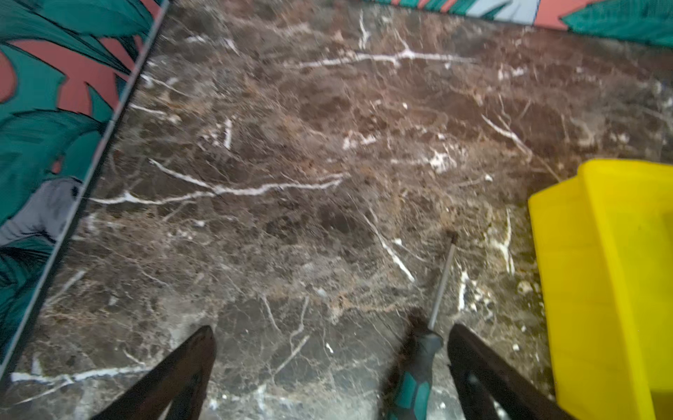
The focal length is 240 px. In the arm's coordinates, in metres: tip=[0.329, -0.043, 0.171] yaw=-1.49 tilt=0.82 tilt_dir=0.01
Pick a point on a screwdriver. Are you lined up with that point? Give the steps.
Screwdriver: at (412, 394)
Where the gripper would land if it went straight down: (322, 313)
Gap right in the picture ≈ 0.075 m
Gap up in the picture ≈ -0.059 m
Picture right, in the arm's axes = (cos(yaw), sin(yaw)) = (cos(-1.49), sin(-1.49)) = (0.081, -0.997)
Picture up, in the arm's axes = (-sin(yaw), cos(yaw)) = (0.997, 0.081)
Move = gap right * picture right + gap up * picture up = 0.075 * (0.081, -0.997) + (-0.059) * (0.997, 0.081) = (-0.053, -0.080) m
Target = tip + move = (0.329, -0.043) + (-0.053, -0.080) = (0.276, -0.123) m
Length of the move = sqrt((-0.053)^2 + (-0.080)^2) = 0.096 m
Lined up (within 0.02 m)? 0.096 >= 0.02, so no
